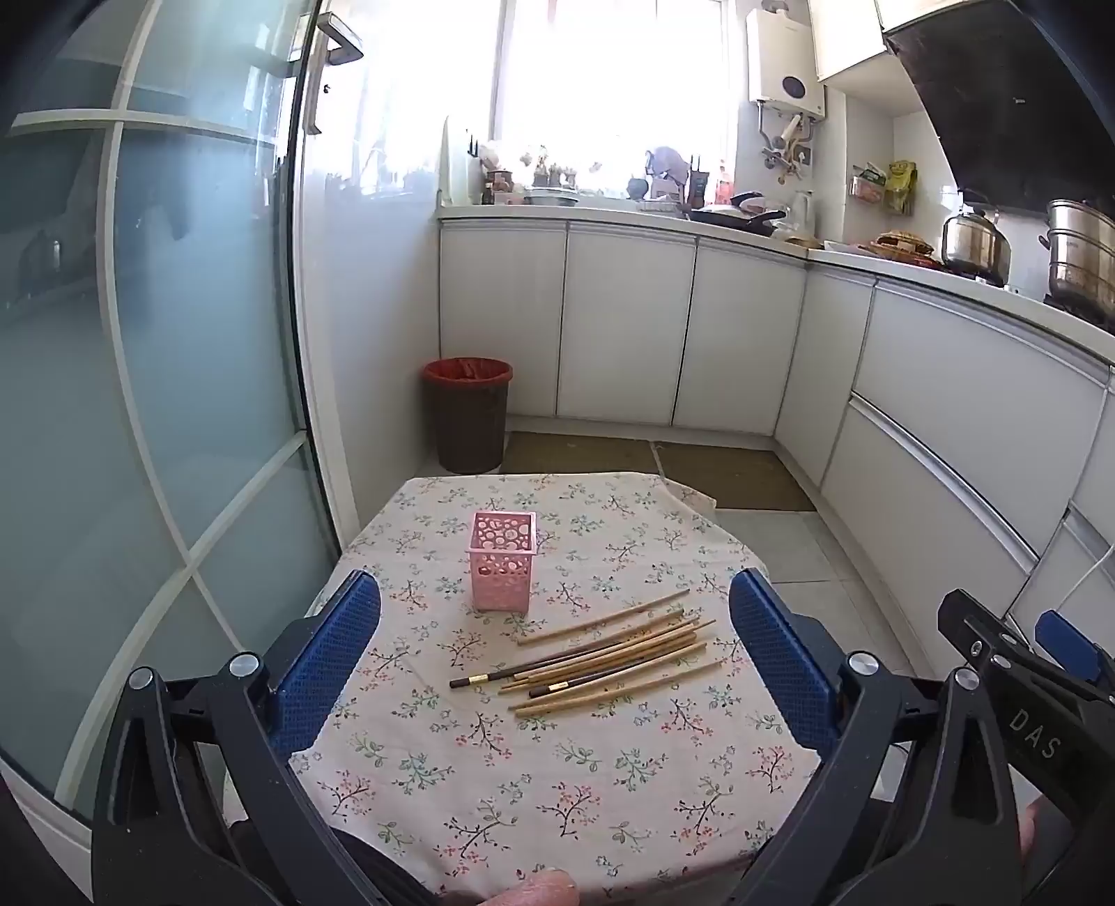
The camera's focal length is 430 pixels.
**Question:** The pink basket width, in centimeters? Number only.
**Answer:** 6.8

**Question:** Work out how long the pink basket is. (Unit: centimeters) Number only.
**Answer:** 12.1

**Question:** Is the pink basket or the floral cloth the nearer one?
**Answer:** floral cloth

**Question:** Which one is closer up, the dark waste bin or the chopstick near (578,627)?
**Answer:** chopstick

